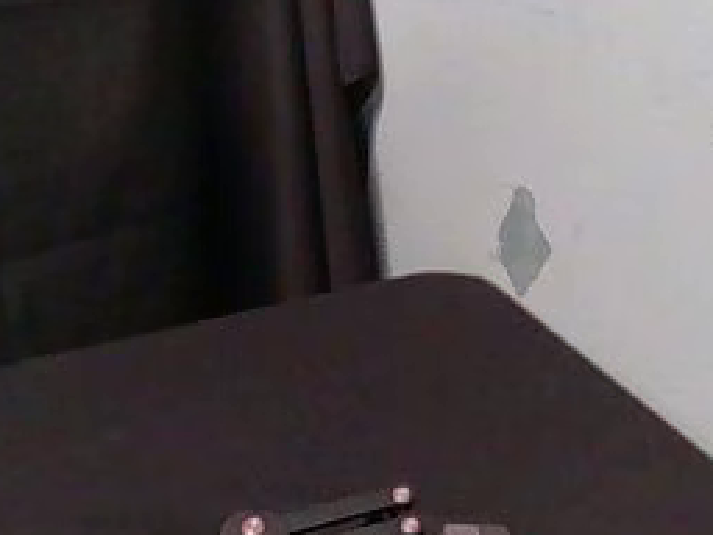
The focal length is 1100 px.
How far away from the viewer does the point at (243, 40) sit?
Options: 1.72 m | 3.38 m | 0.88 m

0.88 m

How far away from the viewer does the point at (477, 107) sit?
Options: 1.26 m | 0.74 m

0.74 m

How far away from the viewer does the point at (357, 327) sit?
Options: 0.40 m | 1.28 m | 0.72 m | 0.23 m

0.72 m

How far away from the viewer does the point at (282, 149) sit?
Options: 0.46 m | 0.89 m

0.89 m

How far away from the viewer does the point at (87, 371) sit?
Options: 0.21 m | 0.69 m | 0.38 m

0.69 m

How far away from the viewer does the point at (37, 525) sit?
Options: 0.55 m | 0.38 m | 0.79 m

0.55 m

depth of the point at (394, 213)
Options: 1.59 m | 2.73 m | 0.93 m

0.93 m

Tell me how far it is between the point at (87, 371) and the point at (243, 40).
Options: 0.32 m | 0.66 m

0.32 m

